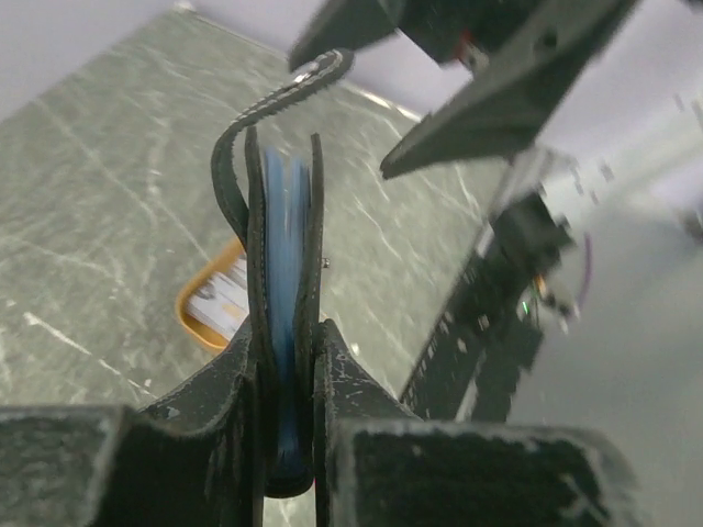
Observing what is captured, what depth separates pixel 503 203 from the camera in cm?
75.1

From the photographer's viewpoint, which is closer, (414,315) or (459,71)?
(414,315)

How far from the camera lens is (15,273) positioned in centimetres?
55.7

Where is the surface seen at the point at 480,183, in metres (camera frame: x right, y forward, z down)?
(0.202, 0.767, -0.126)

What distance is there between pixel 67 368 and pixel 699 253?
89.6 centimetres

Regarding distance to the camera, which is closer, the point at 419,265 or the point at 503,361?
the point at 503,361

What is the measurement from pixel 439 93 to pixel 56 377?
72.5cm

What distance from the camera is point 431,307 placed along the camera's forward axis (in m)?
0.631

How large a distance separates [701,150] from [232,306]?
1.626ft

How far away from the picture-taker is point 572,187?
526 millimetres

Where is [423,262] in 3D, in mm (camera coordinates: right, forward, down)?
(98, 667, -1)

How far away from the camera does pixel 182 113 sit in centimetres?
74.6

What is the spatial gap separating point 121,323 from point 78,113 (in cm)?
37.9

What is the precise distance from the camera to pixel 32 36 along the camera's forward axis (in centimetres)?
67.1

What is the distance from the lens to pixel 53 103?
713mm

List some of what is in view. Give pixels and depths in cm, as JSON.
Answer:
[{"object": "card holder", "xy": [283, 242], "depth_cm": 12.2}]

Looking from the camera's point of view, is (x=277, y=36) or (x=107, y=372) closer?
(x=107, y=372)

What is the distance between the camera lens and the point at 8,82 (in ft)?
2.189
